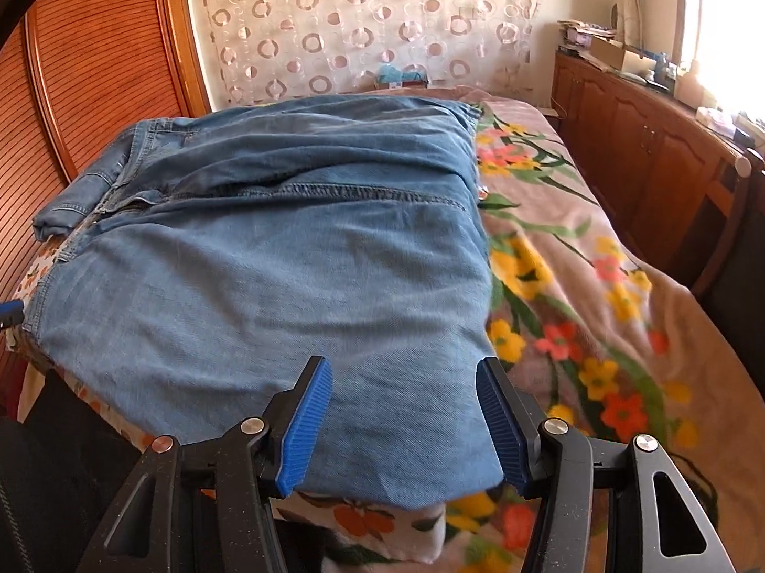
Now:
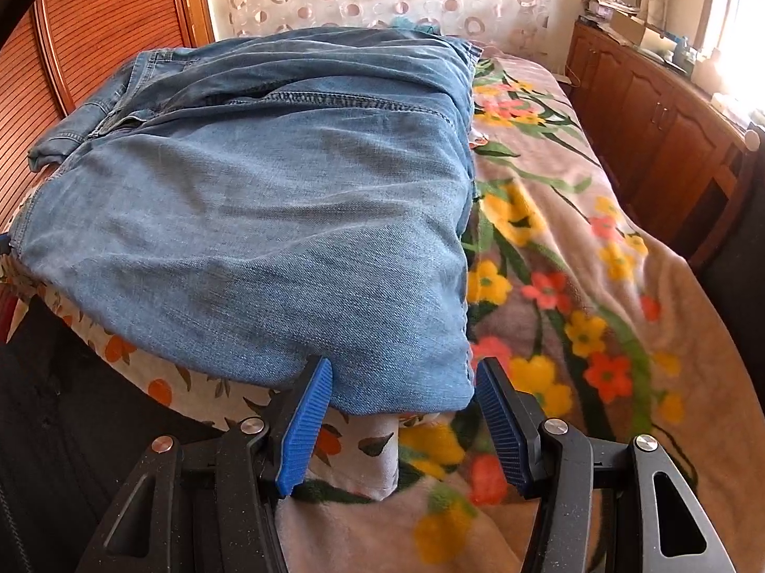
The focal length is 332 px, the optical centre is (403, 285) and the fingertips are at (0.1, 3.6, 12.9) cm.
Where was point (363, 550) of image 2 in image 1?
out of view
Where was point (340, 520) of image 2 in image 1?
out of view
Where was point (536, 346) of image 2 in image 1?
[553, 396]
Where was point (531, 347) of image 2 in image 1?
[548, 398]
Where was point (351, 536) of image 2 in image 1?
out of view
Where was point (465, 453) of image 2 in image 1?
[496, 505]
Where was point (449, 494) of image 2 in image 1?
[484, 545]
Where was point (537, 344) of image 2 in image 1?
[554, 394]
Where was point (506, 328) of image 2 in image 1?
[524, 383]
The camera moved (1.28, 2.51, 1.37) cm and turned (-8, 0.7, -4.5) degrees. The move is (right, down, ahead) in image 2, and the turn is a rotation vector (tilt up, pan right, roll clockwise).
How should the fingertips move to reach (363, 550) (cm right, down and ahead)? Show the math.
Same point in image 1: out of view, so can't triangulate
Estimated depth ≈ 20.7 cm
Right of the camera ≈ -3.3 cm
Down from the camera ≈ 22.0 cm
From the fingertips = (right, down, depth) - fingertips = (-3.3, 22.0, 20.7) - (0.1, 3.6, 12.9) = (-3.4, 18.4, 7.8) cm
Would the fingertips close on that exact spot? no
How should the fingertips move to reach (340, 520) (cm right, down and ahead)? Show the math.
Same point in image 1: out of view, so can't triangulate
Estimated depth ≈ 22.1 cm
Right of the camera ≈ -5.3 cm
Down from the camera ≈ 19.6 cm
From the fingertips = (right, down, depth) - fingertips = (-5.3, 19.6, 22.1) - (0.1, 3.6, 12.9) = (-5.4, 16.0, 9.2) cm
Would the fingertips close on that exact spot? no
